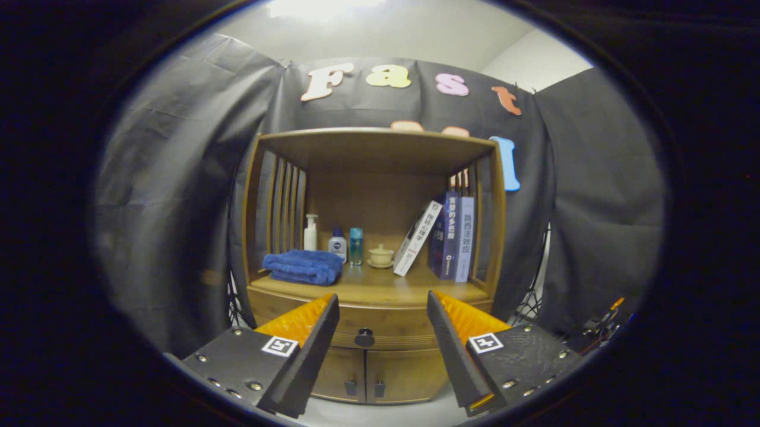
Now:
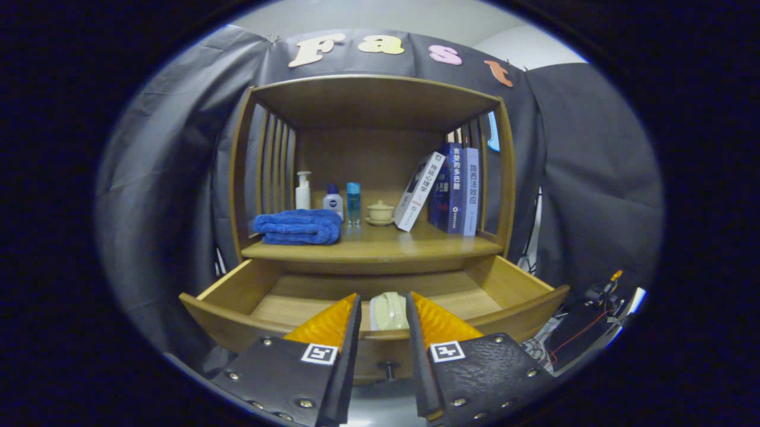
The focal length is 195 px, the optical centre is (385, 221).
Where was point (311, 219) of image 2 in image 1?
[312, 263]
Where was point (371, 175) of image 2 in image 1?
[376, 218]
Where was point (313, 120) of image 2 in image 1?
[322, 164]
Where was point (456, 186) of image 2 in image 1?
[450, 235]
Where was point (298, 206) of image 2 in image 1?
[305, 245]
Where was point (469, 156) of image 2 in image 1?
[464, 205]
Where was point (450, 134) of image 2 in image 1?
[452, 177]
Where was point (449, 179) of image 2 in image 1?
[444, 228]
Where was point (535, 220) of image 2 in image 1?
[543, 254]
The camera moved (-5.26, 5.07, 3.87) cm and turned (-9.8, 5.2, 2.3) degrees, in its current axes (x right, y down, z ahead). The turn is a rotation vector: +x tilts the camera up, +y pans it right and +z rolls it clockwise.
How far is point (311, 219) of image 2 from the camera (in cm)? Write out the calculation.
In image 1: (312, 263)
Lens distortion: too large to triangulate
Estimated depth ≈ 36.7 cm
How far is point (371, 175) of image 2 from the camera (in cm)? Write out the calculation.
In image 1: (376, 218)
Lens distortion: small
With the camera's turn undone = (376, 218) rotated by (9.8, -5.2, -2.3) degrees = (357, 185)
Parallax in x = 357 − 371 = -14 px
Pixels from centre = 357 − 385 = -28 px
Depth = (focal length × move right − pixels from centre × move ahead) / parallax = (195 × (-5.26) − (-28) × 3.87) / (-14) = (-1025.7 − (-108.36)) / (-14) = -917.34 / (-14) = 65.5 cm
